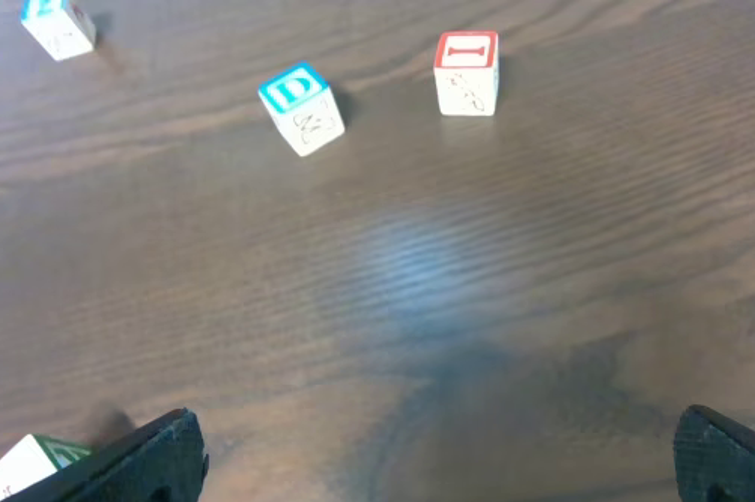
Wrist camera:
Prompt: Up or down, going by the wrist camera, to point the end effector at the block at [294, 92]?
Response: up

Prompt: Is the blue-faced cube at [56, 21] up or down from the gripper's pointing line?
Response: up

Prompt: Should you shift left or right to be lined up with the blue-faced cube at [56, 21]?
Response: left

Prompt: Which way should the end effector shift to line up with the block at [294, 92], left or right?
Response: left

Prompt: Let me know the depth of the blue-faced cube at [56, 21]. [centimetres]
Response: 32.9 cm

